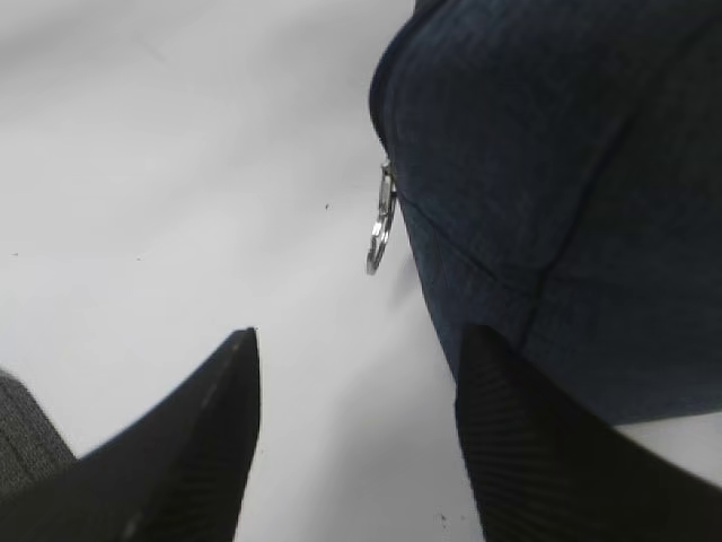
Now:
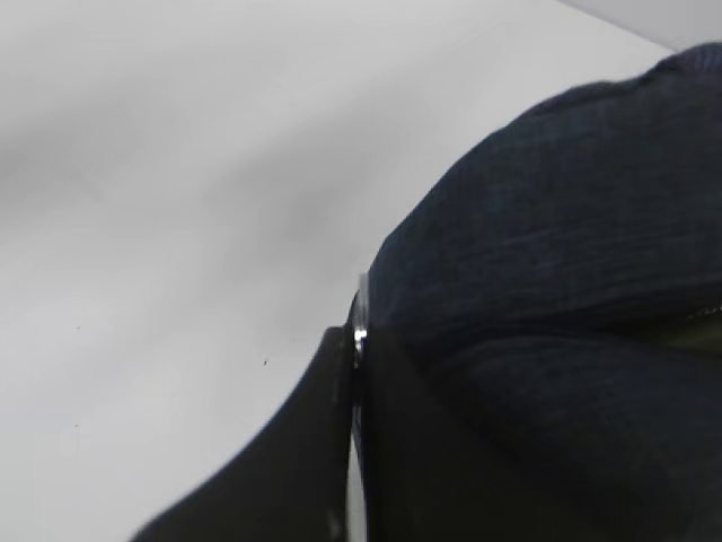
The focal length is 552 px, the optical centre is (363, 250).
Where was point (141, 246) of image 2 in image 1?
[191, 103]
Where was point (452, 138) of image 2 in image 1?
out of view
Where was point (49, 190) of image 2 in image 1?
[100, 55]
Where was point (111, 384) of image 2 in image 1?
[162, 228]
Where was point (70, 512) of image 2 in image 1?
[123, 339]
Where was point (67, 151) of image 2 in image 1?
[117, 20]
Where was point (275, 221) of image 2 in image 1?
[328, 75]
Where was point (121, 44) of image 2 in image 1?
out of view
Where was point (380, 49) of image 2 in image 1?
out of view
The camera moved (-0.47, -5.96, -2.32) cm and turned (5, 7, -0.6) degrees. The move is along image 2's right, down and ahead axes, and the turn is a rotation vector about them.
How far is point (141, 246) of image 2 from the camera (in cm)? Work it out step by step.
In image 1: (191, 103)
Lens distortion: small
Corrected for the turn = (191, 103) rotated by (-5, -7, 0.6) degrees = (119, 146)
Parallax in y = 146 - 246 = -100 px
Pixels from centre = 146 - 250 = -104 px
Depth = (focal length · move down - pixels from centre · move ahead) / parallax = (552 · (-5.96) - (-104) · (-2.32)) / (-100) = (-3289.92 - 241.28) / (-100) = -3531.2 / (-100) = 35.3 cm
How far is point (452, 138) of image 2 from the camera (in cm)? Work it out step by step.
In image 1: out of view, so can't triangulate
Depth ≈ 43.2 cm
